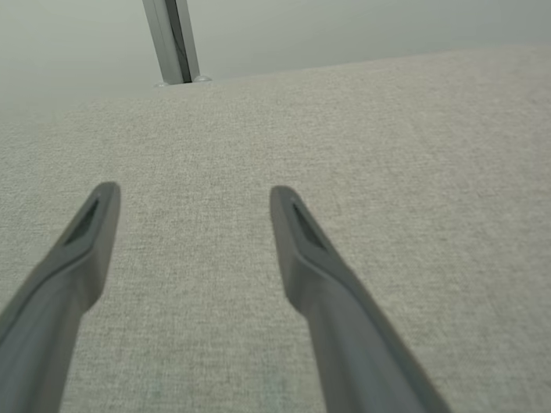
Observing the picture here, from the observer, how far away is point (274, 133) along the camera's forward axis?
0.28 m

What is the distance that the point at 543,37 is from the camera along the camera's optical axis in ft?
2.14

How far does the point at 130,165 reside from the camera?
0.26 m

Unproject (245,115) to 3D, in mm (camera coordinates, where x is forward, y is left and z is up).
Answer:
(307, 24, 74)

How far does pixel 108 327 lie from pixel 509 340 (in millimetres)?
164

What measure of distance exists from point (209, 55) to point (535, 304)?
0.60 meters

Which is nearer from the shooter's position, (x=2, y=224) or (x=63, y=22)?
(x=2, y=224)

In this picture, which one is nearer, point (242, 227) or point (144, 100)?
point (242, 227)

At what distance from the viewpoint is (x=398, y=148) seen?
0.846 feet

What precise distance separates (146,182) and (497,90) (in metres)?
0.27

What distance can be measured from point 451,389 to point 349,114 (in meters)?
0.20

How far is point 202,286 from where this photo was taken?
184 mm

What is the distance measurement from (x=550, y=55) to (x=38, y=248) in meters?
0.43

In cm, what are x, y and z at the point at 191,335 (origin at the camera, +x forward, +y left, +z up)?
(16.7, 3.7, -5.6)

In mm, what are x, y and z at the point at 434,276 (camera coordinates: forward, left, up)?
(187, -68, -30)

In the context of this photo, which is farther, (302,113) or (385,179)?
(302,113)

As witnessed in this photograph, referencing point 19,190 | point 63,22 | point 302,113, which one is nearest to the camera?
point 19,190

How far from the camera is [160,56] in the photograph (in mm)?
632

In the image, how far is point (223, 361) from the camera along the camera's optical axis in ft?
0.52

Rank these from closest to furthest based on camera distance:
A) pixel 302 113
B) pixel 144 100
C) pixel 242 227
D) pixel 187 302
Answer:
pixel 187 302 < pixel 242 227 < pixel 302 113 < pixel 144 100

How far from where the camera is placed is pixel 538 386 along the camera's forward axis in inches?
6.10

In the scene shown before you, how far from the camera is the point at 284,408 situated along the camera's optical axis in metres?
0.15

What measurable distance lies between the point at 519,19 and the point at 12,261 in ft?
2.47
